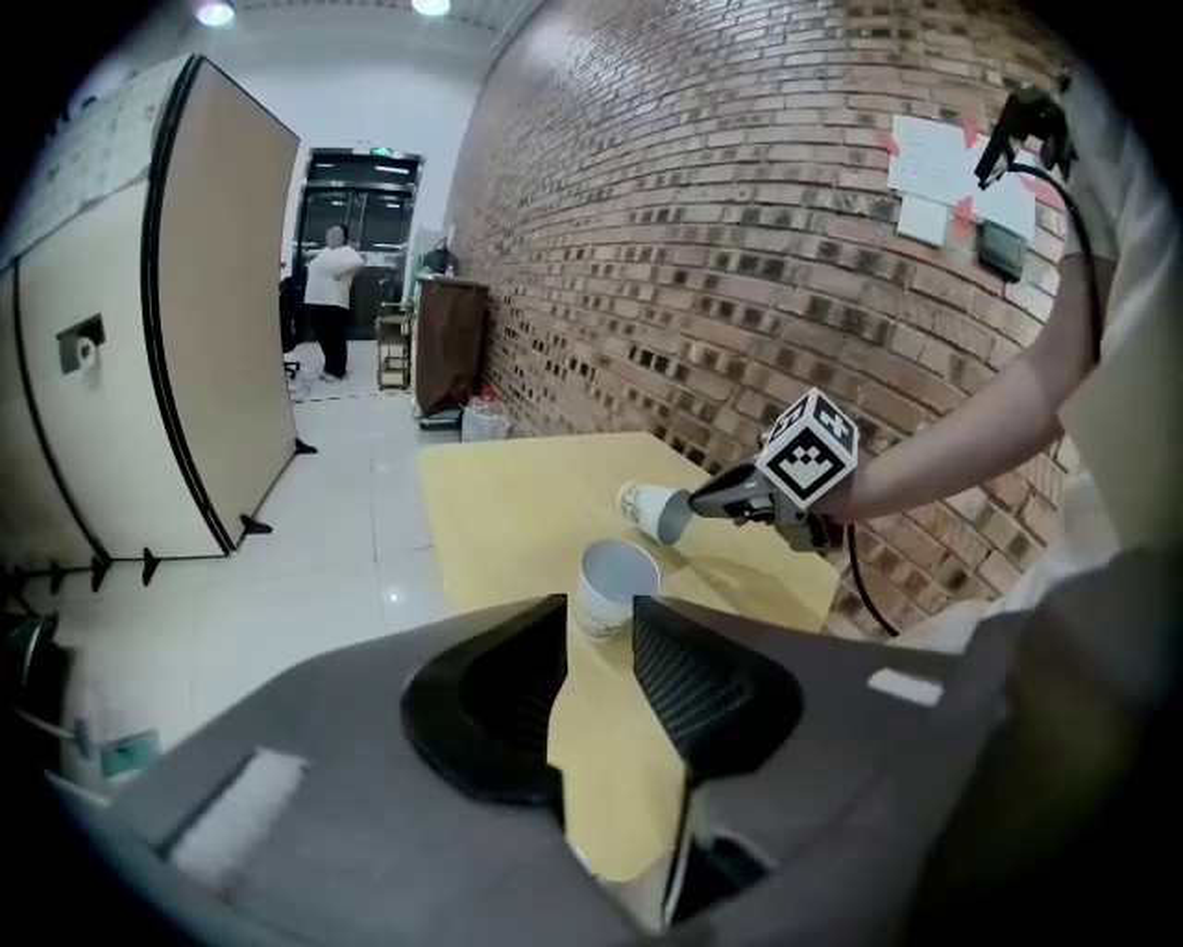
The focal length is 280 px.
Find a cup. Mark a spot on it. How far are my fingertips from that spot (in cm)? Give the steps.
Where the fingertips would meet: pixel (614, 592), depth ≈ 11.0 cm
Cup: pixel (658, 511), depth ≈ 34.7 cm
Ahead = object depth − fingertip depth = 34.7 − 11.0 = 23.7 cm
Right of the fingertips ≈ 7.3 cm
Down from the fingertips ≈ 0.7 cm
Distance = √(ahead² + right² + down²) = √(23.7² + 7.3² + 0.7²) = 24.8 cm
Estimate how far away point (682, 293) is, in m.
0.652
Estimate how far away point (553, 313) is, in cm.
113.4
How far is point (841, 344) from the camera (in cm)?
40.2
